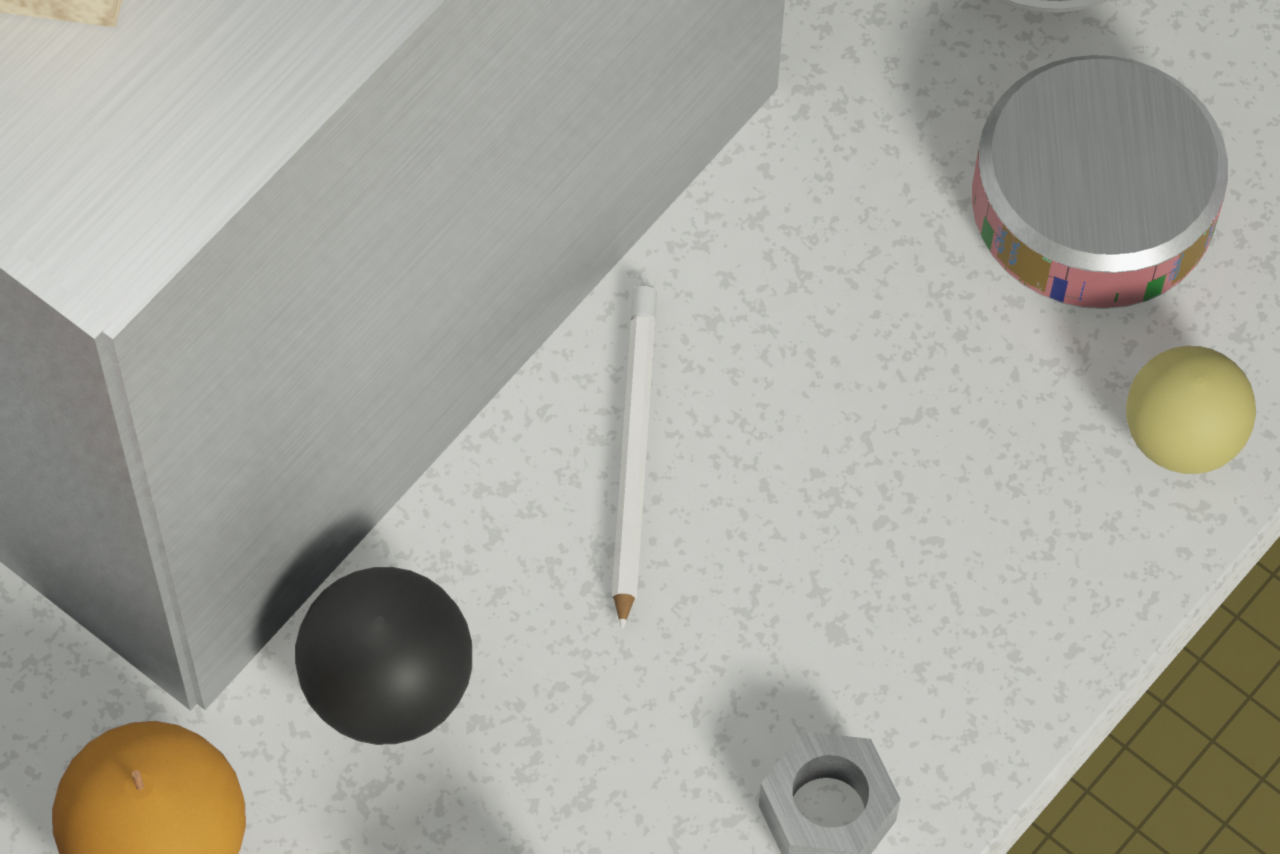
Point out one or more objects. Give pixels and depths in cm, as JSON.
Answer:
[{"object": "nut", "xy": [842, 766], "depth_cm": 120.5}, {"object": "pencil", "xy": [634, 450], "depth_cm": 125.9}]

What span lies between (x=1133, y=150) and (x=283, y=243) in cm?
35.7

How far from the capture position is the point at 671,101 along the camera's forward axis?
124.5cm

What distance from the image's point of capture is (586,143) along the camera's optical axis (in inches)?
47.28

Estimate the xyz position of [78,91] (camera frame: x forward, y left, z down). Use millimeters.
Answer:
(1023, 152, -91)

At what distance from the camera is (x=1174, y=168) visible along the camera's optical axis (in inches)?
50.30

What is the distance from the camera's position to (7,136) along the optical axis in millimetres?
1017

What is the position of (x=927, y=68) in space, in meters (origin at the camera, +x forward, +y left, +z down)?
(1.335, -0.102, -0.127)

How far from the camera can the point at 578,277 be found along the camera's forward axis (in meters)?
1.274

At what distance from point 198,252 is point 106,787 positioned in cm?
22.4

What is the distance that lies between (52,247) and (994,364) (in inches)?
15.57

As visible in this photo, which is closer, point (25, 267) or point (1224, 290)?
point (25, 267)

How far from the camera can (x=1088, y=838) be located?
1897mm

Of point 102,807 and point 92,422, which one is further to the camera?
point 102,807

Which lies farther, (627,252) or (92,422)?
(627,252)

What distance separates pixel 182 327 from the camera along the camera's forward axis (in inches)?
40.29

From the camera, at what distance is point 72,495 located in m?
1.122

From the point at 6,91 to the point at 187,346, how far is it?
0.085 m
